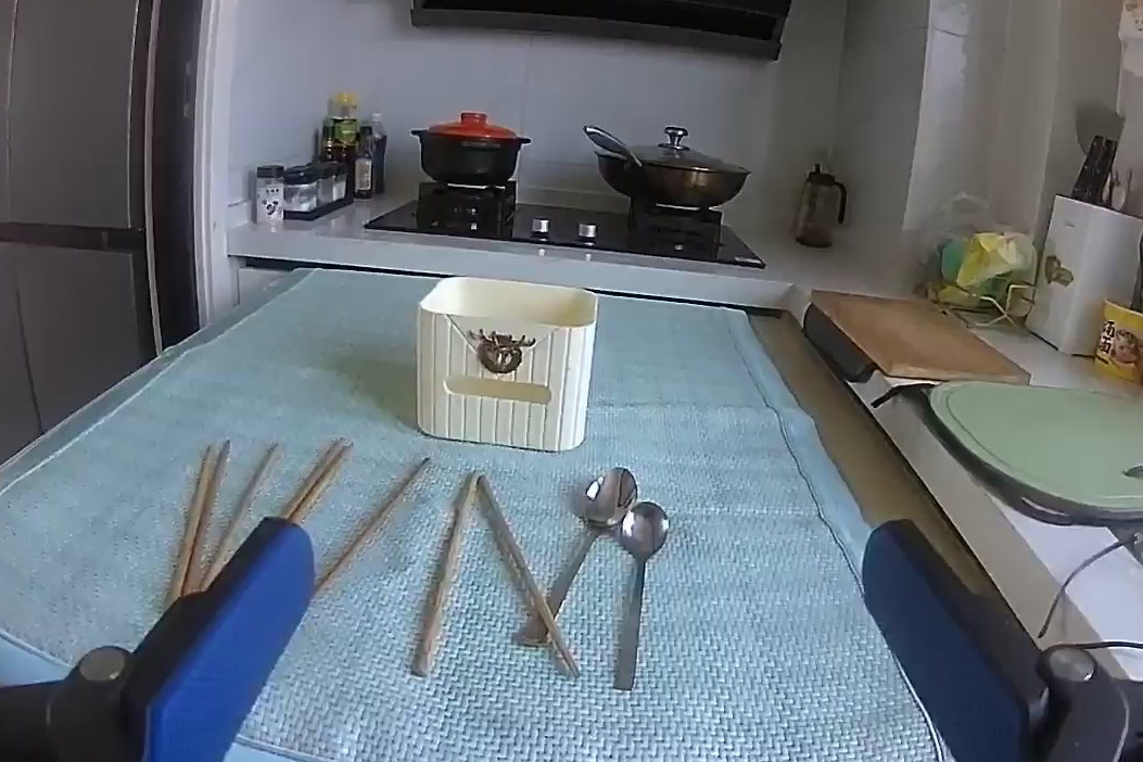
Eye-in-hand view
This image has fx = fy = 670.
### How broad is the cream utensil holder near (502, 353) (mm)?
157 mm

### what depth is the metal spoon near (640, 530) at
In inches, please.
19.1 in

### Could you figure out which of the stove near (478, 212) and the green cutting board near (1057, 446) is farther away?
the stove

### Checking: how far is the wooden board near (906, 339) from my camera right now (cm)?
78.5 cm

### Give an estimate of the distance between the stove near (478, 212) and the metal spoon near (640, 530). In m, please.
0.974 m

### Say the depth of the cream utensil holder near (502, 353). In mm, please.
586 mm

